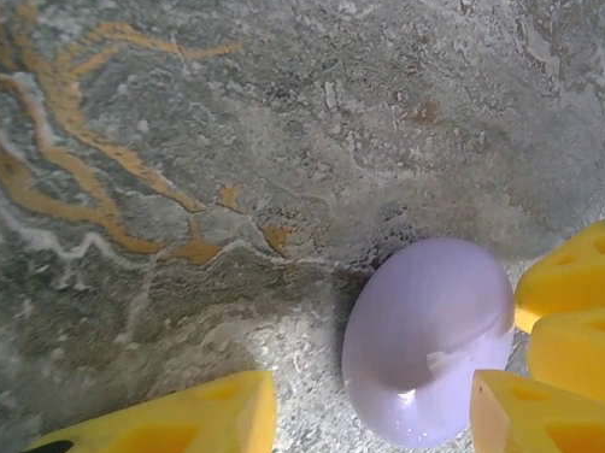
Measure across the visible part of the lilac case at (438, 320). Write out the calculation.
Actual span ≈ 4.8 cm
Endpoints: (370, 429), (483, 250)
Apparent span = √((483 - 370)² + (429 - 250)²) = 212 px
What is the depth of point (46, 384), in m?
0.07
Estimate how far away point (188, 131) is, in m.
0.08
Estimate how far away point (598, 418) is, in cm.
6.8
